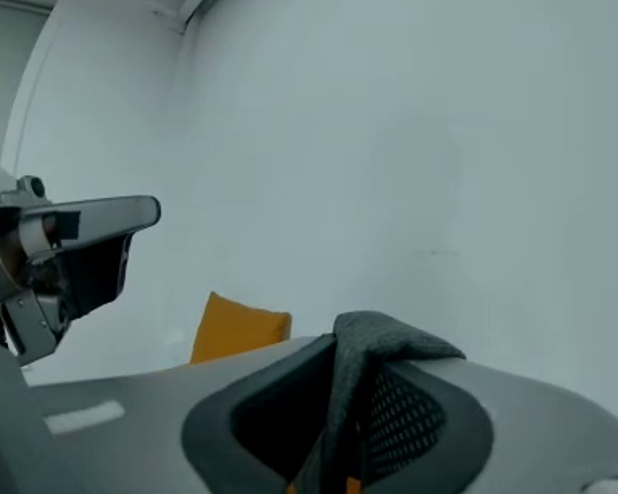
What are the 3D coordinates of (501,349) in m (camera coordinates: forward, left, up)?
(0.342, -0.338, -0.197)

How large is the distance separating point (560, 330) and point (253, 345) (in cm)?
73.6

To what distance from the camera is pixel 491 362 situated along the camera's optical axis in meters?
0.352

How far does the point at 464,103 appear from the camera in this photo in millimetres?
359

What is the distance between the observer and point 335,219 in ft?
1.923

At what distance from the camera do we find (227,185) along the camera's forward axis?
92.2 cm

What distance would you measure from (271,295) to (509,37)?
2.938 feet

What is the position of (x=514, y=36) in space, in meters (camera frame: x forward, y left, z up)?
(0.261, -0.384, 0.406)

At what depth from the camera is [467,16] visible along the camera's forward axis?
1.032 feet

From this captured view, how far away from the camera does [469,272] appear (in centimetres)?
38.2

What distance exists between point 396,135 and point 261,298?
2.061 ft

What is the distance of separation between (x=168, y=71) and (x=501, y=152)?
2028 millimetres

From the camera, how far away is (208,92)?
1088 millimetres

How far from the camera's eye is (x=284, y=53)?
705 millimetres

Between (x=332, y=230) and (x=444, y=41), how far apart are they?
0.517 metres

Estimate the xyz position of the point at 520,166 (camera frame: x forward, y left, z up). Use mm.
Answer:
(304, -358, 133)

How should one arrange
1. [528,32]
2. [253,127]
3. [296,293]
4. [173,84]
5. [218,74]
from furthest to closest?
[173,84] → [218,74] → [253,127] → [296,293] → [528,32]

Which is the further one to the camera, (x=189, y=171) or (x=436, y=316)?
(x=189, y=171)

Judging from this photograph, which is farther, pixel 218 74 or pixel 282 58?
pixel 218 74

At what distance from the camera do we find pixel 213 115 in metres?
1.031

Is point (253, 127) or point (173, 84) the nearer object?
point (253, 127)

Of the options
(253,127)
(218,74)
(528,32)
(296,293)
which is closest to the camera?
(528,32)

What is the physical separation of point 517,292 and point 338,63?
69.3cm
